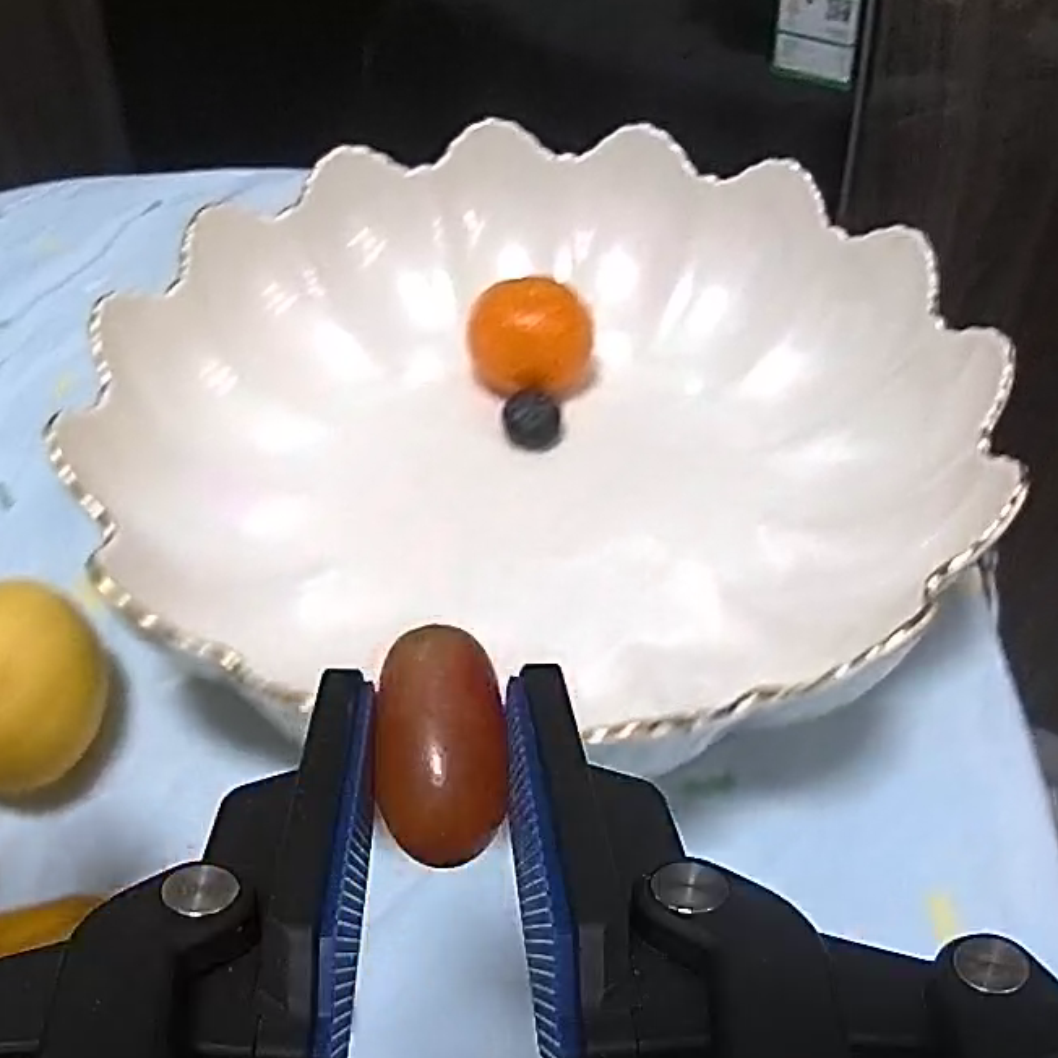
> If you faced the camera, which of your ears, left or right, would be nearer to the scalloped white bowl at pixel (260, 357)?
right
> Would you need to add to the scalloped white bowl at pixel (260, 357)'s x-coordinate to reach the centre's x?
yes
